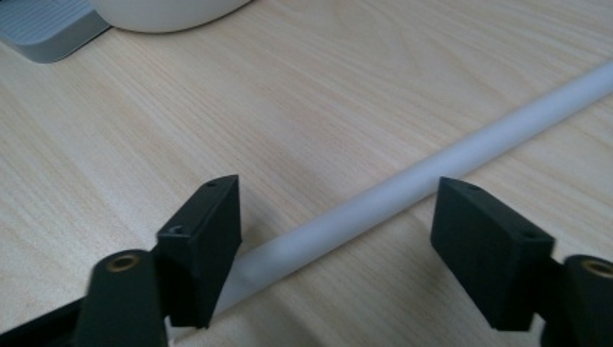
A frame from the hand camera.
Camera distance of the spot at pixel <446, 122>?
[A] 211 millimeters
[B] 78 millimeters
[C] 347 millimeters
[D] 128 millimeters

[D] 128 millimeters

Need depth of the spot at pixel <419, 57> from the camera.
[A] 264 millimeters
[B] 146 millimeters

[B] 146 millimeters

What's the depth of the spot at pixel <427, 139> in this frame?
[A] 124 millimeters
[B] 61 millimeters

[A] 124 millimeters

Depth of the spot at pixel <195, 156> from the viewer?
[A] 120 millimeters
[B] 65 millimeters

[A] 120 millimeters

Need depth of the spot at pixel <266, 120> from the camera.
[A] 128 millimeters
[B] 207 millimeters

[A] 128 millimeters

